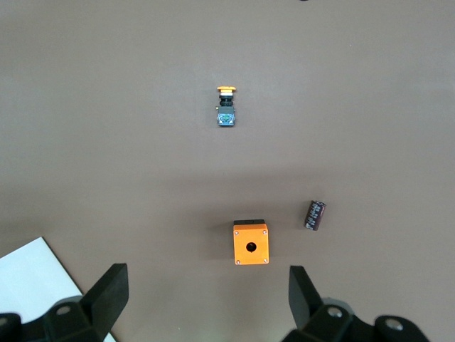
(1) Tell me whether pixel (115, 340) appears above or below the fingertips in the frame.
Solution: Below.
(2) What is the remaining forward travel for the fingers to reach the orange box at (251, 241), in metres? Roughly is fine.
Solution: Roughly 0.40 m.
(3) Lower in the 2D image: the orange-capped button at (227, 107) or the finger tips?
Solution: The finger tips.
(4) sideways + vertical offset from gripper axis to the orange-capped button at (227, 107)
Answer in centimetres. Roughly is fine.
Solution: 1 cm to the right / 14 cm up.
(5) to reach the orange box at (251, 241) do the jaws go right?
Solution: Yes.
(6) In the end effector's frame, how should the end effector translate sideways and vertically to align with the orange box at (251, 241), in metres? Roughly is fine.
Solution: 0.06 m to the right / 0.13 m down.
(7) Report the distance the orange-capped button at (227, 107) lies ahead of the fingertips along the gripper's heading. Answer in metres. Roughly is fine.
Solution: Roughly 0.42 m.
